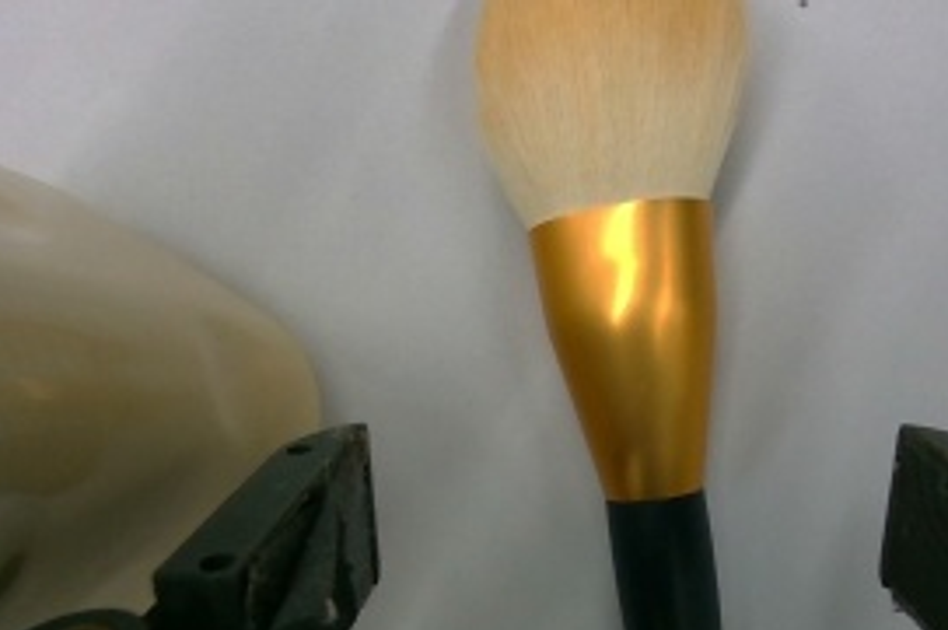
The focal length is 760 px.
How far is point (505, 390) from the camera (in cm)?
14.2
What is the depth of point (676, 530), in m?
0.122
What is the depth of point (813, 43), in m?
0.134
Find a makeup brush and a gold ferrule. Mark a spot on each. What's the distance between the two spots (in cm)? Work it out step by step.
Makeup brush: pixel (610, 75), depth: about 10.9 cm
Gold ferrule: pixel (624, 253), depth: about 11.5 cm
Difference across the image: about 2.4 cm
Depth difference = 11.5 - 10.9 = 0.6 cm
Straight-line distance = sqrt(difference across the image^2 + depth difference^2) = sqrt(2.4^2 + 0.6^2) = 2.5 cm
